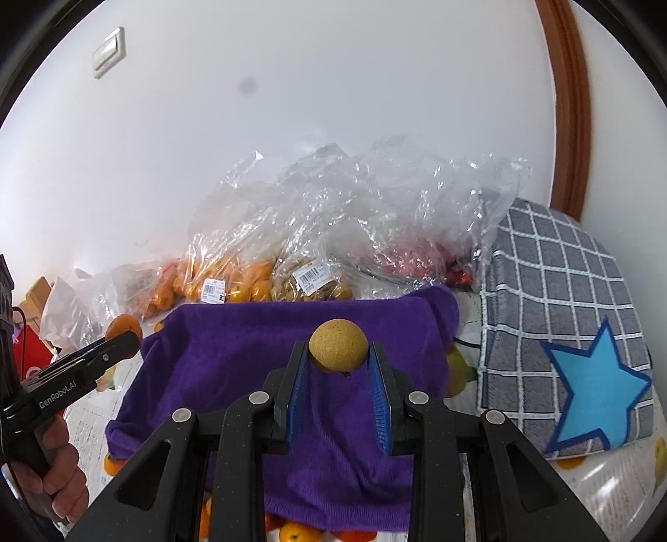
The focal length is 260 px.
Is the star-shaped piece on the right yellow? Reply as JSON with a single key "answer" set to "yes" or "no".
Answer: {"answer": "no"}
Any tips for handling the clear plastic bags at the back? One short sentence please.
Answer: Grip them gently by the loose plastic so you don't squash or spill what's inside.
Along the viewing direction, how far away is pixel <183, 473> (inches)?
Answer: About 1.7in.
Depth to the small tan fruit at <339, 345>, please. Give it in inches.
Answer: About 4.4in.
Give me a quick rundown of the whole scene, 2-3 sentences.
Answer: A black two-jaw gripper holds a round tan fruit over a folded purple cloth, with more small round orange items peeking out around the cloth. Behind it are clear plastic bags of orange and red produce against a white wall. On the right is a grey checked cloth with a blue star, and on the left a hand holds a black device marked CALIBRON.
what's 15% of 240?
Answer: It's 36
